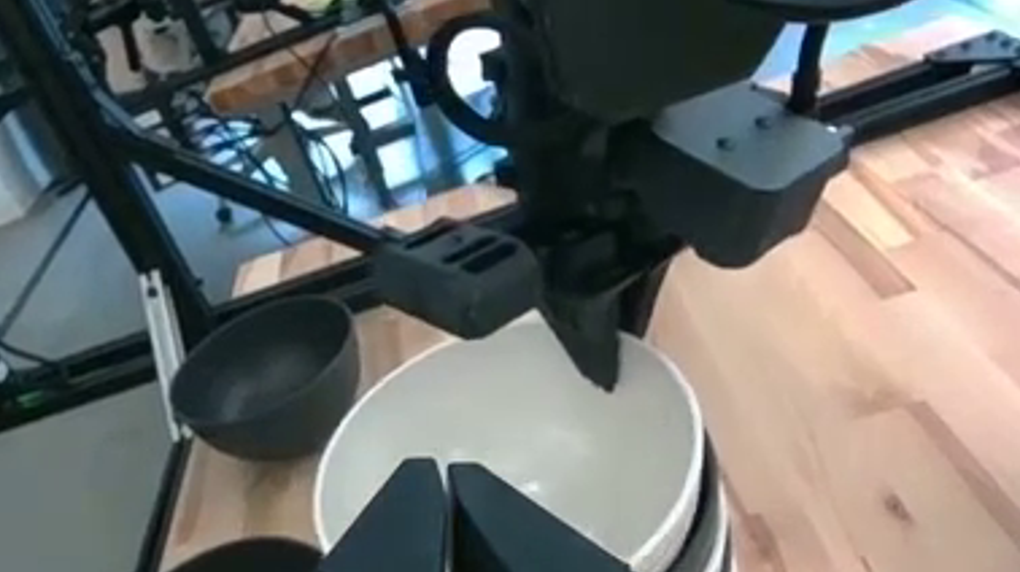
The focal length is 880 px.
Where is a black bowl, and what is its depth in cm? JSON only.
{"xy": [284, 341], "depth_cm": 71.4}
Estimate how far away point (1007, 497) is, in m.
0.424
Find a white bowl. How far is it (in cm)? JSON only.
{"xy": [487, 403], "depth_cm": 41.0}
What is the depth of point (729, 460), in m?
0.509
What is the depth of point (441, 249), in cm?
30.0
